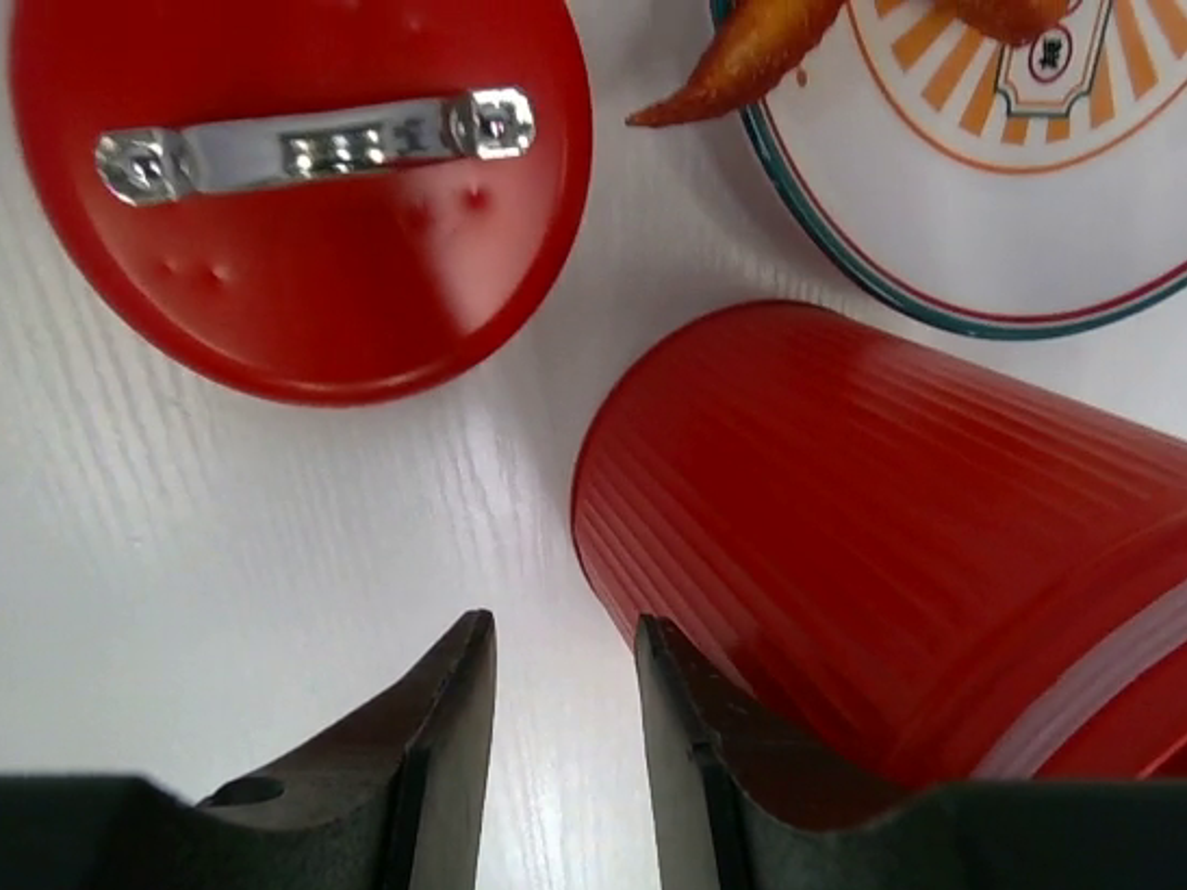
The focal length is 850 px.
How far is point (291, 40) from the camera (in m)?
0.15
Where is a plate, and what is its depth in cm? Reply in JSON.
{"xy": [1010, 194], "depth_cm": 21.7}
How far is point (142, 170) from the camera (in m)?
0.15
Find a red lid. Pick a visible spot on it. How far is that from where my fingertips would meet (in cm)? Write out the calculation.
Where the fingertips would meet: at (571, 639), depth ≈ 14.9 cm
Red lid: at (365, 287), depth ≈ 16.7 cm
Forward = object depth − fingertip depth = 16.7 − 14.9 = 1.8 cm
Right of the fingertips ≈ -4.1 cm
Down from the fingertips ≈ -6.7 cm
Distance = √(forward² + right² + down²) = √(1.8² + (-4.1)² + (-6.7)²) = 8.1 cm
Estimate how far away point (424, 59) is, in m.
0.15
